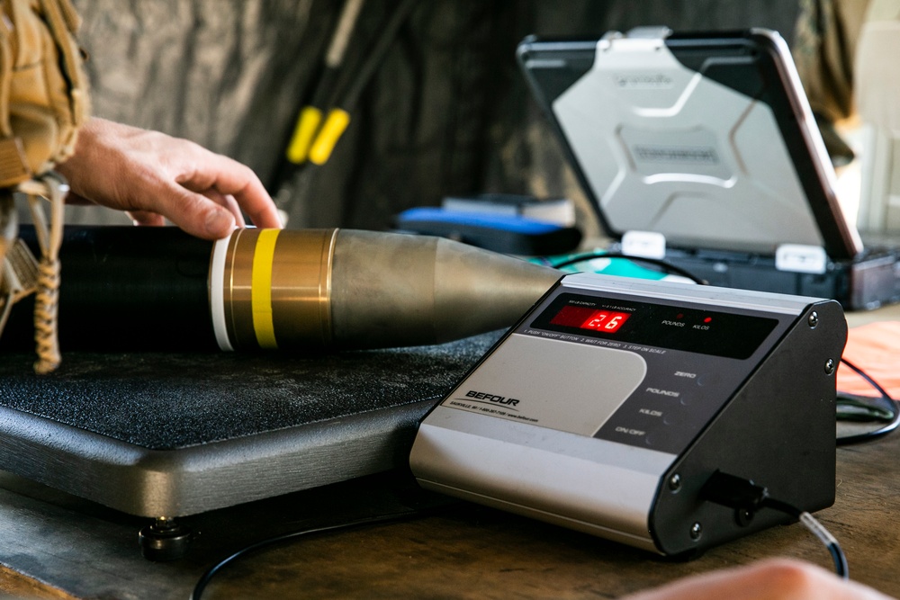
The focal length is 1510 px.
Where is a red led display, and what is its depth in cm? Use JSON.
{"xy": [590, 318], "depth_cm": 74.2}
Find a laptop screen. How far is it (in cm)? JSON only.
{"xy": [694, 138], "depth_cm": 137.6}
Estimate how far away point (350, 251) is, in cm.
83.2
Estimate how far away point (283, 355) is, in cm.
84.3
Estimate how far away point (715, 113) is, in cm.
132.9
